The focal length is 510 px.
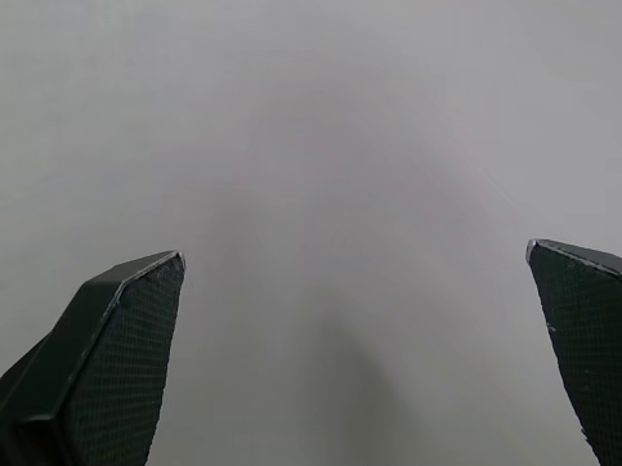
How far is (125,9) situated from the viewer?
0.729ft

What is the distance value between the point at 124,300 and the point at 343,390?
76mm

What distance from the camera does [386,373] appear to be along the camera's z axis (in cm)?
13.4

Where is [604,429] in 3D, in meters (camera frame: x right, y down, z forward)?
(0.044, 0.030, 0.076)

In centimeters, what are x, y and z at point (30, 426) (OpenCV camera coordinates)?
(-3.1, 2.2, 5.6)

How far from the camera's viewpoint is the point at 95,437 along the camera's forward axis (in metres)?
0.063

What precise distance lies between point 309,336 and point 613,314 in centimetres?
8.3

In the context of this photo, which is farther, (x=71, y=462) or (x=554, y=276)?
(x=554, y=276)

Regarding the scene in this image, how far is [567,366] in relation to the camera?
88 mm

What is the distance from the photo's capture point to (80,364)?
6.1cm

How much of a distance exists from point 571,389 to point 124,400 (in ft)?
0.238

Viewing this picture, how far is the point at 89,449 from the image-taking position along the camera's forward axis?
62 mm

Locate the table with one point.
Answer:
[317, 92]

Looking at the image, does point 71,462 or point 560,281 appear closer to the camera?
point 71,462

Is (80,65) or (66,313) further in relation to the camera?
(80,65)

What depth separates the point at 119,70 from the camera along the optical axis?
0.198 metres

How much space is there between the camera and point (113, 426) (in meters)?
0.068
